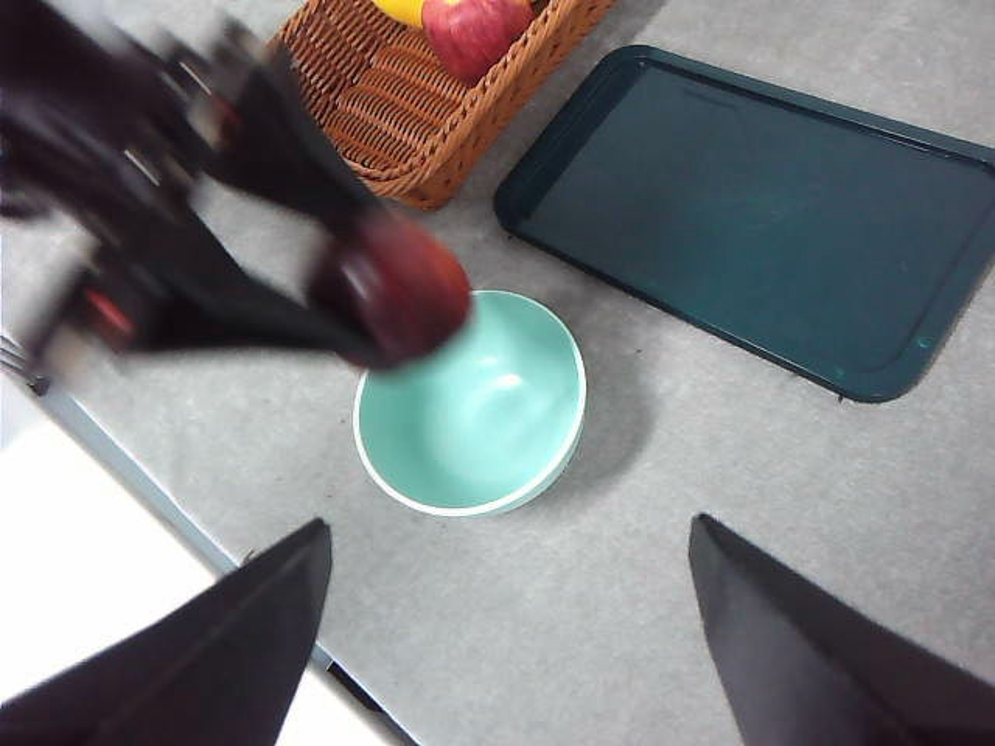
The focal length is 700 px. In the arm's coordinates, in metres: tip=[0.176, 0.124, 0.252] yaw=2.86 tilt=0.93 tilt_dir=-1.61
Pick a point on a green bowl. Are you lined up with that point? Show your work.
Green bowl: pixel (468, 431)
Where the gripper would land, going straight down: (664, 683)
Gap right in the picture ≈ -0.094 m
Gap up in the picture ≈ 0.129 m
Picture right, in the arm's axes = (cos(yaw), sin(yaw)) = (cos(2.86), sin(2.86)) = (-0.961, 0.278)
Picture up, in the arm's axes = (-sin(yaw), cos(yaw)) = (-0.278, -0.961)
Move = gap right × picture right + gap up × picture up = -0.094 × (-0.961, 0.278) + 0.129 × (-0.278, -0.961) = (0.054, -0.150) m
Target = tip + move = (0.176, 0.124) + (0.054, -0.150) = (0.230, -0.026) m
Distance to move = √(0.054² + (-0.150)²) = 0.159 m
Lined up (within 0.02 m)? 0.159 ≥ 0.02, so no
